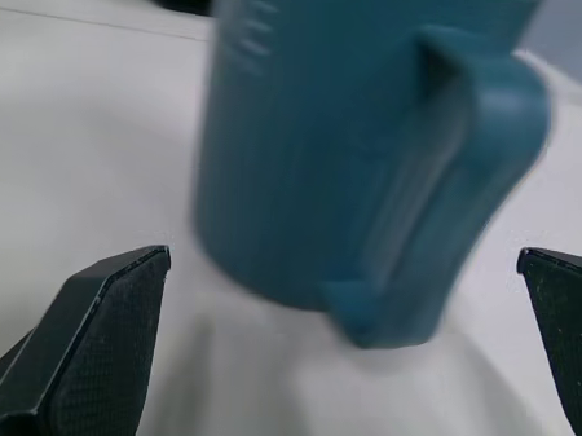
Between the surface at (492, 132) and the surface at (380, 404), the greater distance from the camera belongs to the surface at (380, 404).
As far as I can tell, the surface at (335, 406) is 127 mm from the camera.
The straight-line distance between the surface at (335, 406) and the surface at (458, 413) is 34 mm.
The surface at (458, 413) appears at a camera distance of 135 mm.
The distance from the camera to the surface at (313, 435) comes out to 119 mm.
The range from the camera to the surface at (303, 265) is 138 mm.
The range from the camera to the surface at (193, 417) is 115 mm.
